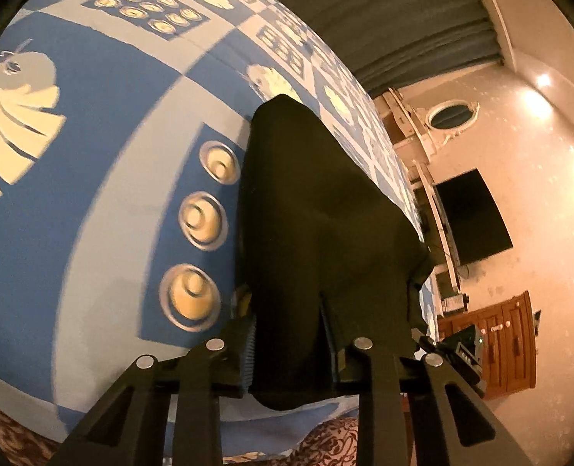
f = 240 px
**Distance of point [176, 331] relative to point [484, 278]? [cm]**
roughly 221.7 centimeters

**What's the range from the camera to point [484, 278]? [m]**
The depth is 1.450 meters.

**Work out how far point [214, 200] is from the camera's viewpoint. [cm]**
The camera is 15.4 centimeters from point [214, 200].

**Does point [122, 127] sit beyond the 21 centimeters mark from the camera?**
No

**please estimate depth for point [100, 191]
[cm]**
Point [100, 191] sits about 9.4 centimeters away.

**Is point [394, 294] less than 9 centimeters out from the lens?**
No

